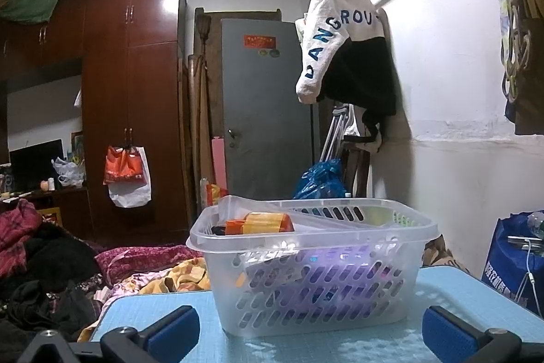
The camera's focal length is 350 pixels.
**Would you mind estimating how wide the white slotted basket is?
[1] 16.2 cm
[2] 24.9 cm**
2

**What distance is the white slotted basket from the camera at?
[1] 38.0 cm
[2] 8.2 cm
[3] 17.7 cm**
1

